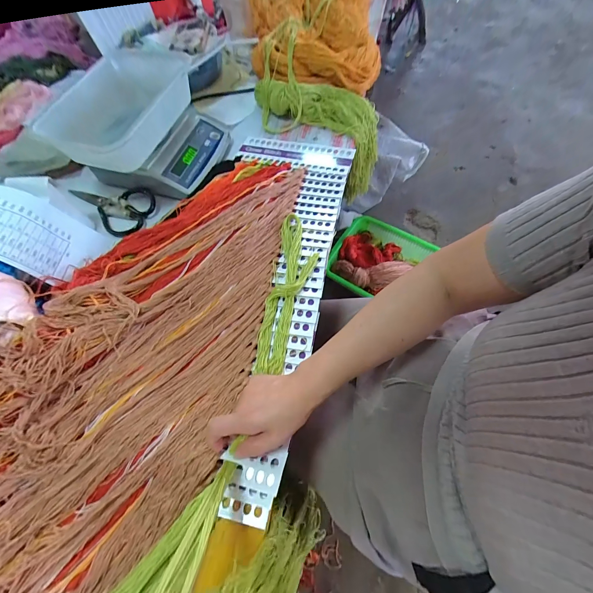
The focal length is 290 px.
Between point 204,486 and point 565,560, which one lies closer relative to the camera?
point 565,560

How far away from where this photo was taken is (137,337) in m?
0.417

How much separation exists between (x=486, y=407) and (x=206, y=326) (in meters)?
0.349

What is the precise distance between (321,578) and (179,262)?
2.957ft

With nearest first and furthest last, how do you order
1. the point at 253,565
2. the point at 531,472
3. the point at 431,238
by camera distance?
the point at 531,472 < the point at 253,565 < the point at 431,238

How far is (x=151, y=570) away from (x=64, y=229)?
496 millimetres

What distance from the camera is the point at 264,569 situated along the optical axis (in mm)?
296

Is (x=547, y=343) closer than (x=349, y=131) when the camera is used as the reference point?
Yes

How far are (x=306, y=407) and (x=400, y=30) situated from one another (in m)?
2.559

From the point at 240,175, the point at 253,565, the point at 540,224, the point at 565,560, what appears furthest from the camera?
the point at 240,175

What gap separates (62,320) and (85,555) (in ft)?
0.909

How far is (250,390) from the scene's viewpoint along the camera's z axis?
364 mm

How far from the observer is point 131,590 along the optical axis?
0.311 m

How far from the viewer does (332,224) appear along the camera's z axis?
0.509m

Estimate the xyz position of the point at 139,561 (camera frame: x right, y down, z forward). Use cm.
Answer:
(-17.5, 29.6, 32.7)

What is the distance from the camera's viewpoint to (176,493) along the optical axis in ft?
1.140

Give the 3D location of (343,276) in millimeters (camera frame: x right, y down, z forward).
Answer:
(170, -72, 1054)

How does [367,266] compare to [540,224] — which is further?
[367,266]

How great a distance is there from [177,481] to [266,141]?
627 millimetres

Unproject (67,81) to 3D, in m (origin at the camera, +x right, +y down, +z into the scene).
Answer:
(-0.589, -0.552, 0.756)

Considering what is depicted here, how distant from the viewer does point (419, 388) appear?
385 millimetres

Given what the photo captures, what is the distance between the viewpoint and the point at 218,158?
58.5cm

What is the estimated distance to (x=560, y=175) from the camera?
1335 millimetres
